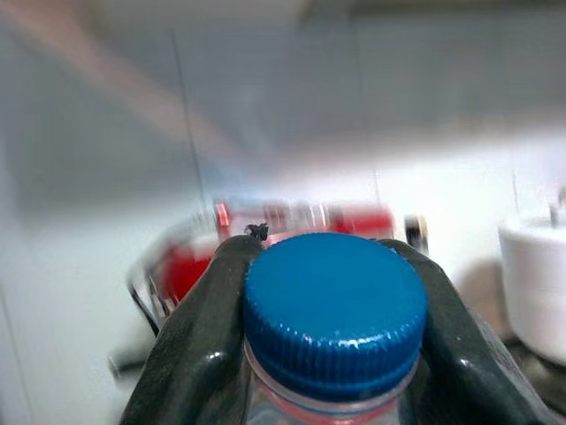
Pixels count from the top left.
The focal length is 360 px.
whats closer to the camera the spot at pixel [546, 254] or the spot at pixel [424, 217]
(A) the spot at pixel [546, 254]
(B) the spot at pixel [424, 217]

(A)

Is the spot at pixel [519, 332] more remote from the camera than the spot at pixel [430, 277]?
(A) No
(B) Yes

(B)

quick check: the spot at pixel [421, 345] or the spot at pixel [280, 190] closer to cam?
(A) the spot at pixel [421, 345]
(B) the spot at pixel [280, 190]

(A)

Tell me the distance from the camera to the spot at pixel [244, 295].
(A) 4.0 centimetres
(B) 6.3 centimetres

(B)

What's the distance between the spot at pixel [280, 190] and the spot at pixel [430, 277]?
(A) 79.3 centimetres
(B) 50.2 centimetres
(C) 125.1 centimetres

(B)

